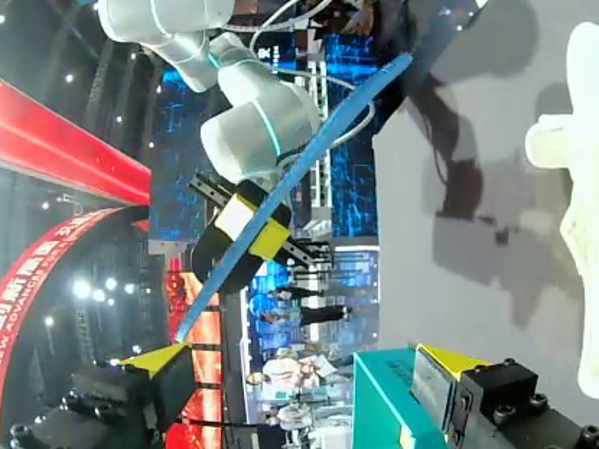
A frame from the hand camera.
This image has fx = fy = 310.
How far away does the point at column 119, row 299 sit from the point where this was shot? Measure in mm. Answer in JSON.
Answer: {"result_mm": 4380}
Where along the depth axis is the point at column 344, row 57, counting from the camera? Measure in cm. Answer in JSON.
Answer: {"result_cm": 254.5}
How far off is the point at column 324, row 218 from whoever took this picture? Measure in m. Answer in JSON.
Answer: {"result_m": 2.553}
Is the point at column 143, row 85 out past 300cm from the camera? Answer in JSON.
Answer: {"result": true}
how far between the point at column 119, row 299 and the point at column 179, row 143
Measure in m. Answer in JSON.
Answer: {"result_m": 3.370}
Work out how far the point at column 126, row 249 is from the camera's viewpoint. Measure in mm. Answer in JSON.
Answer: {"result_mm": 4555}
